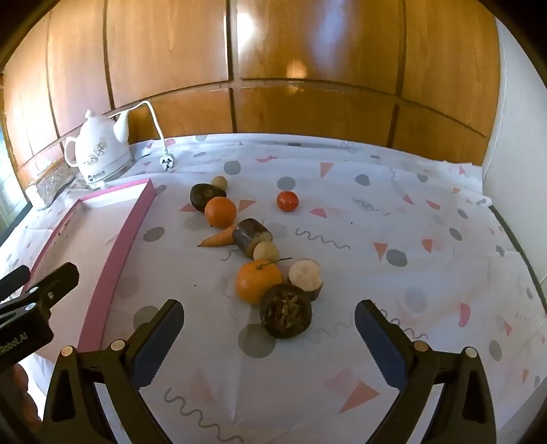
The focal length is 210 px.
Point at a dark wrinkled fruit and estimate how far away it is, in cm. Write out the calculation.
Pixel: (285, 309)
Endpoints: (260, 314), (311, 306)
Size in pixels = √((311 - 260)² + (314 - 306)²) = 52 px
Real size ≈ 3.9 cm
Depth = focal length · real size / size in pixels = 210 · 3.9 / 52 = 15.8 cm
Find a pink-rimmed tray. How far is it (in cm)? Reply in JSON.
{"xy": [95, 235], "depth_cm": 24.6}
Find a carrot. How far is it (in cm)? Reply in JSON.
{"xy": [223, 238], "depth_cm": 23.2}
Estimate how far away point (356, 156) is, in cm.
41.7
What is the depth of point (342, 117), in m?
0.413
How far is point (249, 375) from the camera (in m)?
0.135
